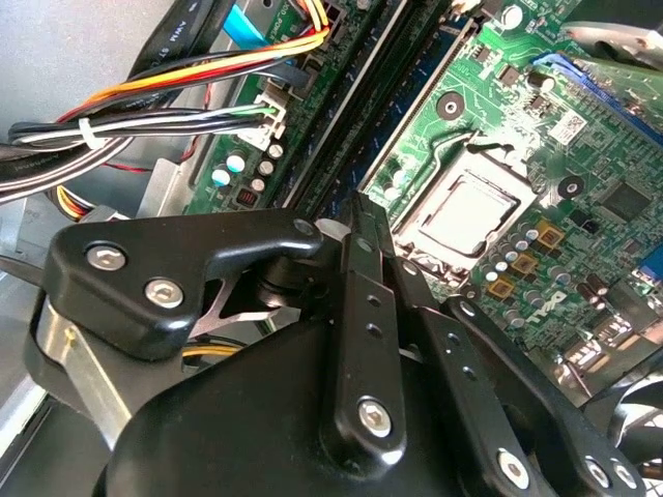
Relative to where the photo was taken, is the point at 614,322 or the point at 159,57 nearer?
the point at 159,57

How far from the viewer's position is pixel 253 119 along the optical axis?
0.477 feet

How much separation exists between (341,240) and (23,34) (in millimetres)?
163

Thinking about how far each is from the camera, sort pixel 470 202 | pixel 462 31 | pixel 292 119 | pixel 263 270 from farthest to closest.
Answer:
pixel 470 202
pixel 292 119
pixel 462 31
pixel 263 270

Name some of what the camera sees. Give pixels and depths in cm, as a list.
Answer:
- black linkage [311, 413]: 7.0 cm

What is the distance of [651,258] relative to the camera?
0.706ft

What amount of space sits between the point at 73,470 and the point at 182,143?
17.1 centimetres

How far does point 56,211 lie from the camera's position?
6.85 inches

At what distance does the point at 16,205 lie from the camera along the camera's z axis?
0.144 meters

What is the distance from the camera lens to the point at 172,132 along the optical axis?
12.8 cm

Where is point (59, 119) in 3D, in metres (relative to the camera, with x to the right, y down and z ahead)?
(-0.084, -0.039, 0.126)

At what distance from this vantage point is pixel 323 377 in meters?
0.078

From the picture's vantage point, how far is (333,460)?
63 millimetres

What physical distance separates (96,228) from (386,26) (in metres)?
0.108

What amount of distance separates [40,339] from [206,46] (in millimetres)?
91

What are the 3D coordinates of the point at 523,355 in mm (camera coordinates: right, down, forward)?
(53, 30, 111)

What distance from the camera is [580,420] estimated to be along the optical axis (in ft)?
0.307

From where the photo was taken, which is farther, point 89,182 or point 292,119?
point 89,182
